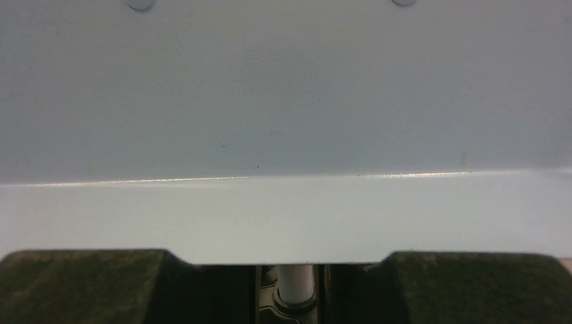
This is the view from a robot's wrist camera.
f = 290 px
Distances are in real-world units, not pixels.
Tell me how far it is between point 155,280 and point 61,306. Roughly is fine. 0.01 m
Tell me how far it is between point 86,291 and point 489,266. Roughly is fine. 0.05 m
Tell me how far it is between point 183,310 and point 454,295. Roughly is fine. 0.03 m
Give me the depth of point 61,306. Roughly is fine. 0.03 m
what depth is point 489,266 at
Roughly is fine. 0.03 m
